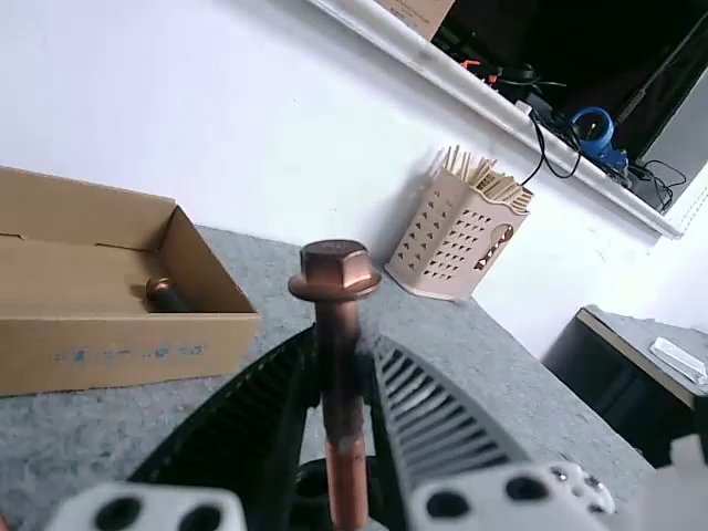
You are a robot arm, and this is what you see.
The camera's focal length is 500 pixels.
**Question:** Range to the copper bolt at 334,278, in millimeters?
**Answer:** 102 mm

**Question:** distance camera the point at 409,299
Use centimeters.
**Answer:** 65.0 cm

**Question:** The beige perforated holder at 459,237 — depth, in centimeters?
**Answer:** 68.7 cm

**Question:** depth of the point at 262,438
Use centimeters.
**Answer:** 9.2 cm

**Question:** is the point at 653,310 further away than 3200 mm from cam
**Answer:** no

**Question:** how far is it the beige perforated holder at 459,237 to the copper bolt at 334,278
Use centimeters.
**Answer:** 60.4 cm

